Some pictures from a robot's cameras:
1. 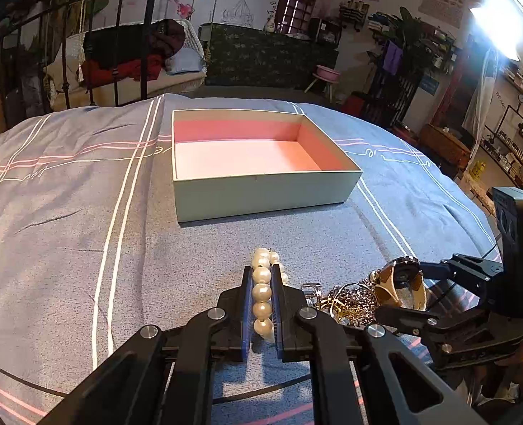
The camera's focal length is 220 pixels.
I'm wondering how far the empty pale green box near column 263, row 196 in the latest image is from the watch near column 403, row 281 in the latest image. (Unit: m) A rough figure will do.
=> approx. 0.17 metres
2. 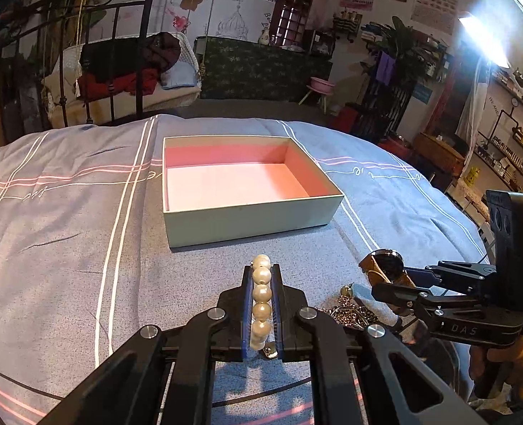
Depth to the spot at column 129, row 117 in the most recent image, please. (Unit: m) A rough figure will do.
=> approx. 1.13 metres
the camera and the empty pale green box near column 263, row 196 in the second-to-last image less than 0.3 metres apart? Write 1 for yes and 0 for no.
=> 1
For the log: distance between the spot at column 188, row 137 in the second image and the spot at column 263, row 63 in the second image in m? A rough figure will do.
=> approx. 2.56 metres
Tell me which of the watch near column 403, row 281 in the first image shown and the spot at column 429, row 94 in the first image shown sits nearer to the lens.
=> the watch near column 403, row 281 in the first image shown
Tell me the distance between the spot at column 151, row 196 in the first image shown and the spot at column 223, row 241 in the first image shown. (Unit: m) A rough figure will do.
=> approx. 0.10 metres
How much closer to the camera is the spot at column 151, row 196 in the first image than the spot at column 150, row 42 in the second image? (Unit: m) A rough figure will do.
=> 0.94 metres
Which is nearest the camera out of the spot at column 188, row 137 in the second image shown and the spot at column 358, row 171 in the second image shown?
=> the spot at column 188, row 137 in the second image shown
